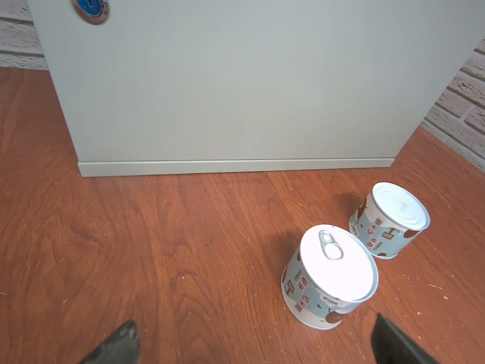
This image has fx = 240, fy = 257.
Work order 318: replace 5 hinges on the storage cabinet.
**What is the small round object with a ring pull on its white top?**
a tin can

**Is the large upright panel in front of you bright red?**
No, the large upright panel is pale grey.

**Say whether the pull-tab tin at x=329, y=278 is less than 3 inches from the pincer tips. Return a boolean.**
false

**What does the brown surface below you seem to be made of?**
It seems to be made of wood or a wood-look laminate.

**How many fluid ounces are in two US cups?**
Two US cups hold 16 US fluid ounces.

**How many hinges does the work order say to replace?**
The work order says to replace 5 hinges.

